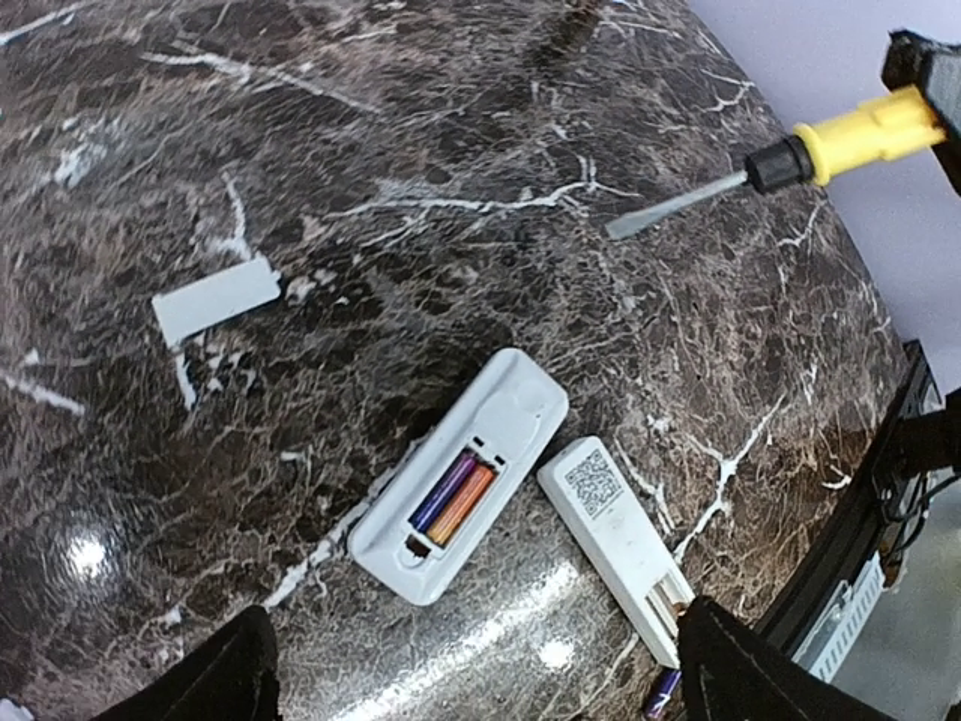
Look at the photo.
Tell me the distance from the viewpoint to the orange battery at pixel (461,503). Report lengths in centimeters. -> 22.8
With depth held fixed, what translation aligns the gripper with the screwdriver at pixel (868,138)? Report lengths in centimeters. Positive means left and down. -> -11.4, -10.2
For this image, determine the depth of the screwdriver at pixel (868,138). Report lengths in centimeters. -> 10.9
